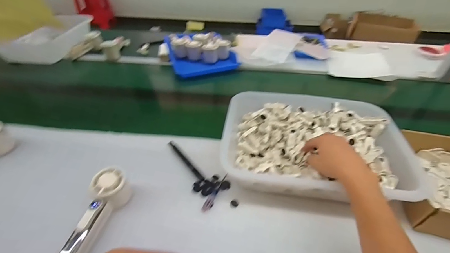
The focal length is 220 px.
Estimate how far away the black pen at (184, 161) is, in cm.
50.0
